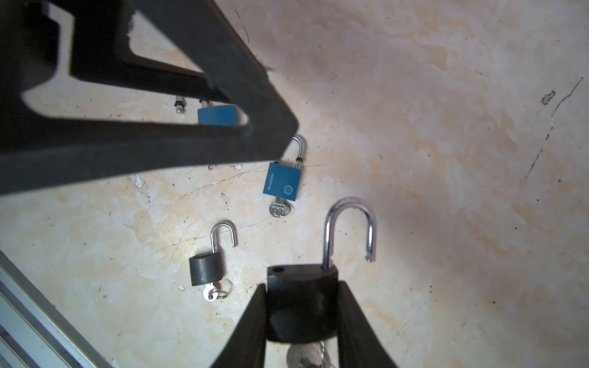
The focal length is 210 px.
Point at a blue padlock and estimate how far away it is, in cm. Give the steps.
Pixel: (283, 178)
Endpoints: (267, 171), (300, 178)
Span in pixels = √((300 − 267)² + (178 − 171)²) = 34 px
True span ≈ 3.7 cm
Distance from the camera = focal length × true span / span in pixels = 210 × 3.7 / 34 = 22.9 cm
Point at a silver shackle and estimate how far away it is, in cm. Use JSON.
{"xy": [230, 225], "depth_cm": 23.4}
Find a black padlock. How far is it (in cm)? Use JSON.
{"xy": [301, 295], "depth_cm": 8.2}
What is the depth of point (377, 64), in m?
0.257
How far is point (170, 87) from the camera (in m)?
0.094
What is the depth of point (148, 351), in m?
0.226
